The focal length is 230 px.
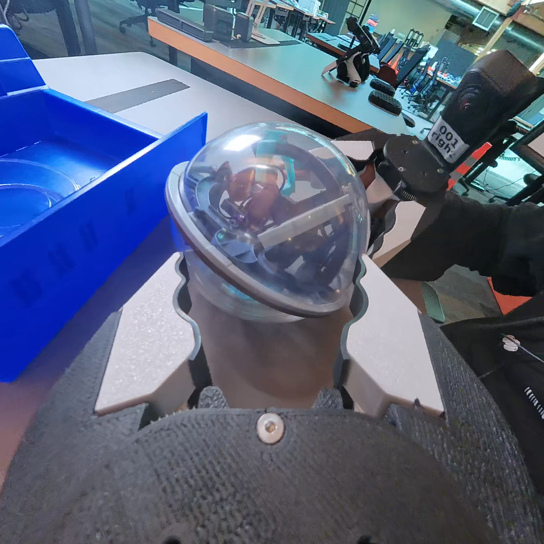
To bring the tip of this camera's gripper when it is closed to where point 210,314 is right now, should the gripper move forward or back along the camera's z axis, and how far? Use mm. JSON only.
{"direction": "forward", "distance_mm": 66}

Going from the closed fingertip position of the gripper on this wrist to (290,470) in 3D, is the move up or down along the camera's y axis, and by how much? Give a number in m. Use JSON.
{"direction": "down", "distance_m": 0.053}

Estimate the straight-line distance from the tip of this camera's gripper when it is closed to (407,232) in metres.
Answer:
0.139

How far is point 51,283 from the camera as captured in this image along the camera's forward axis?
0.141 m

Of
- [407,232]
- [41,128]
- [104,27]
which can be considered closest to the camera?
[407,232]

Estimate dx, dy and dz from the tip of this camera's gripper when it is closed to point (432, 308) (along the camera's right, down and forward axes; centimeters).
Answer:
(30.6, 8.4, 28.2)

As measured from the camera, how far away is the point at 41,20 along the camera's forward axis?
2.337m

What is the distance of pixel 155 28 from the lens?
0.579 m

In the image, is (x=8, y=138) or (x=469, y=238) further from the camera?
(x=469, y=238)

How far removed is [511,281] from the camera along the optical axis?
0.336m

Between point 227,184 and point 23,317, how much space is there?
0.141 meters

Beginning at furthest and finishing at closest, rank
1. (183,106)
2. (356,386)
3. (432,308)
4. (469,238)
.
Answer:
(183,106) → (432,308) → (469,238) → (356,386)

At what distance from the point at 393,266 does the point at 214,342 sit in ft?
0.879

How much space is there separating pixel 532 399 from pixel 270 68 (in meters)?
0.849

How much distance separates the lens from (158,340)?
0.245 feet

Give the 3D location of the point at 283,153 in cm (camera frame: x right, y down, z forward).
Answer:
(0.6, -6.8, 13.2)

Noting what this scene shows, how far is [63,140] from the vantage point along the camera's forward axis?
0.301 metres

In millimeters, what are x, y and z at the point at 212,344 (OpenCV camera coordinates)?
(-53, 65, 202)

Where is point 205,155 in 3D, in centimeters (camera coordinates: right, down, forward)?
(-3.8, -6.7, 13.1)

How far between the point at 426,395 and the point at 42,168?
0.387 m

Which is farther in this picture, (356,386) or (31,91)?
(31,91)

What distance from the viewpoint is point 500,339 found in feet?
0.837

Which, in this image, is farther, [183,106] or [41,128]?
[183,106]

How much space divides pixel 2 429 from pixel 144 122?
439 mm

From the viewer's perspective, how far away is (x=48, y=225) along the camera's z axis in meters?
0.119

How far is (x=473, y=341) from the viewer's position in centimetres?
27.4

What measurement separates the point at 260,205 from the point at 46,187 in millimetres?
273
